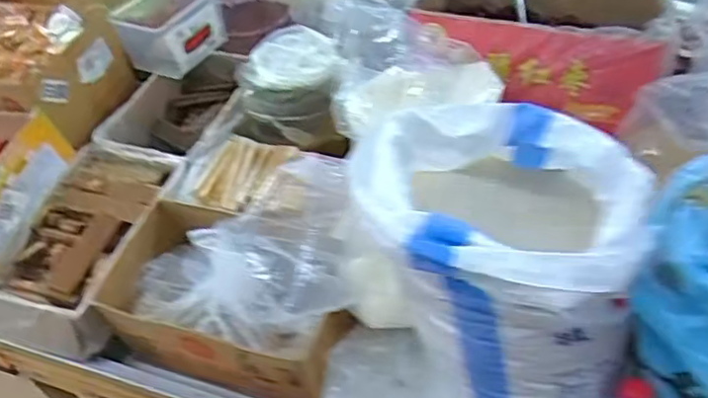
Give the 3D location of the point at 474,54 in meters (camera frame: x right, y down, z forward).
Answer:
(0.207, -0.249, 1.099)

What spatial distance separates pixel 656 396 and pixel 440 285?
0.28 m

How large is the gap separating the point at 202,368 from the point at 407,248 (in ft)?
1.64

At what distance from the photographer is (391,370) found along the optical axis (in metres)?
0.93

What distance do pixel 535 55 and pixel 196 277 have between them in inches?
26.30

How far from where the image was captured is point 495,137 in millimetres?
723

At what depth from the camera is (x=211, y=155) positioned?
1.18 metres

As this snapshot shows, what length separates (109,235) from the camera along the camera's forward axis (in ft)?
3.52

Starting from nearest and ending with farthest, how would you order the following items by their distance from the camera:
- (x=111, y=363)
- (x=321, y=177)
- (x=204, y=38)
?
(x=321, y=177)
(x=111, y=363)
(x=204, y=38)

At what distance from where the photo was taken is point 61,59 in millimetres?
1188

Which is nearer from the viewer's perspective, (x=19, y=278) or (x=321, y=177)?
(x=321, y=177)

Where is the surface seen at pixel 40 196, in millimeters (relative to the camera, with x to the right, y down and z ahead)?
(-544, -5, 1108)

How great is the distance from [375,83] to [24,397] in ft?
4.38

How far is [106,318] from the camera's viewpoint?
958 mm

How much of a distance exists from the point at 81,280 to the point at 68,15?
55.6cm

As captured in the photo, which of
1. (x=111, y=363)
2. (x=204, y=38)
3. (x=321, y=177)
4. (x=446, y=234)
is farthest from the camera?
(x=204, y=38)

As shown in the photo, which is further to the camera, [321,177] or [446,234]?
[321,177]

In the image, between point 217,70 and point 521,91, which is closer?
point 521,91

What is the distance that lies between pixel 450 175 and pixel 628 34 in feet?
1.37

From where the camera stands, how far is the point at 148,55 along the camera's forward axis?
1286 millimetres

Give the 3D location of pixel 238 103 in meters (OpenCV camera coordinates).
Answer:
(-0.219, -0.182, 1.213)

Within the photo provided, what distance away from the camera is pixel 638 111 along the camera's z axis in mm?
1003

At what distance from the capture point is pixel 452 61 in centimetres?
107.4
